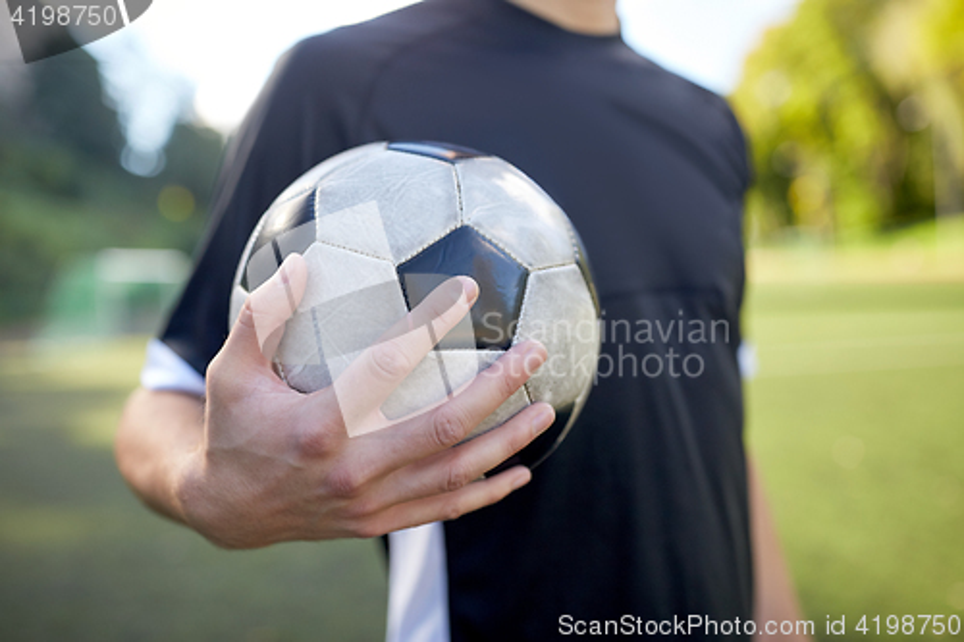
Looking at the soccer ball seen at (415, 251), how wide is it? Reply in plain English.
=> It measures about 8.5 in.
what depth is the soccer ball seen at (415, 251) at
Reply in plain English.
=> The depth is 19.1 in.
